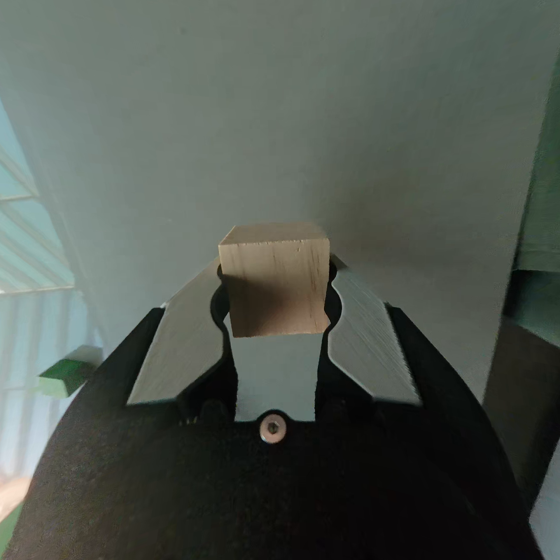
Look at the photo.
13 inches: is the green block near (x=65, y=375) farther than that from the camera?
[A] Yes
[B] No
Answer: [B]
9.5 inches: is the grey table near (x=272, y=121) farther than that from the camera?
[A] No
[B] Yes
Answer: [A]
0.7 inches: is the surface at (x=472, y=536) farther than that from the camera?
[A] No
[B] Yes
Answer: [B]
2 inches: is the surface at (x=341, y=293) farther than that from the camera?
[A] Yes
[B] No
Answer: [A]
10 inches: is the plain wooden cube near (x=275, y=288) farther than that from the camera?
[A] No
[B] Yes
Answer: [A]
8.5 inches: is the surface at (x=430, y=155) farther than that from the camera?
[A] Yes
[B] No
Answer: [B]
